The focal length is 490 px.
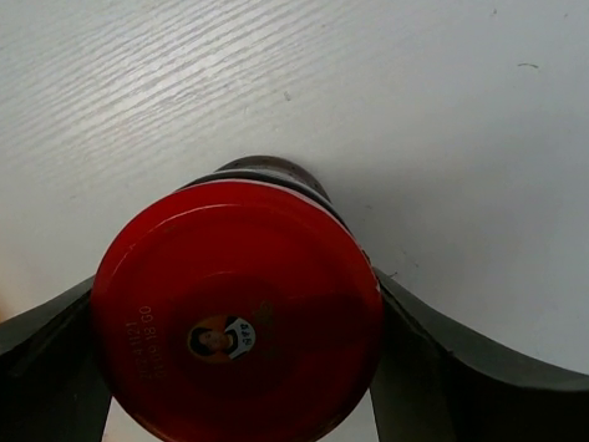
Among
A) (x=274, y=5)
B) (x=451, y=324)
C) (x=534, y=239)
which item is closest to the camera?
(x=451, y=324)

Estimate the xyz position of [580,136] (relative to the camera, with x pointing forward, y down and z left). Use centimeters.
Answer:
(23.9, -4.0, -13.6)

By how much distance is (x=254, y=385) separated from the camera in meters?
0.108

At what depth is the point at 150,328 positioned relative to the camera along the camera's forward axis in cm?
10.6

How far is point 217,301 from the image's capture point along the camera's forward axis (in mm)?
105

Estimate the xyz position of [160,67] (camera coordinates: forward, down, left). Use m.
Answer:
(0.228, -0.073, 0.064)

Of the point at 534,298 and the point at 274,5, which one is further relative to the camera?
the point at 534,298

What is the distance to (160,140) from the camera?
0.234 metres

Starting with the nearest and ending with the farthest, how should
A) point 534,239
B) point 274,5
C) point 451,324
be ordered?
point 451,324 → point 274,5 → point 534,239

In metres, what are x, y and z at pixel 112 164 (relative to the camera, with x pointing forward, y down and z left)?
(0.236, -0.028, 0.090)

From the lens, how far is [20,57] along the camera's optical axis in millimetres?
225

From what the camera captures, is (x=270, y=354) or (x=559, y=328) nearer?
(x=270, y=354)

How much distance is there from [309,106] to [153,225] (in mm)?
146

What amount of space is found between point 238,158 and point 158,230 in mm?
137

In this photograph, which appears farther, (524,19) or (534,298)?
(534,298)

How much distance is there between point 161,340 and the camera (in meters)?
0.106

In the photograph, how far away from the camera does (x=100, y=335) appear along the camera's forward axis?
0.107 metres

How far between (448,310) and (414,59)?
126 millimetres

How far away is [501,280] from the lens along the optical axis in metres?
0.251

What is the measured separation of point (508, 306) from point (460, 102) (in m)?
0.106

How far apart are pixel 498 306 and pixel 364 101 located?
12.5 centimetres

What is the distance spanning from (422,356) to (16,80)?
0.228 meters

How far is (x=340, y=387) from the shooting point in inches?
4.25
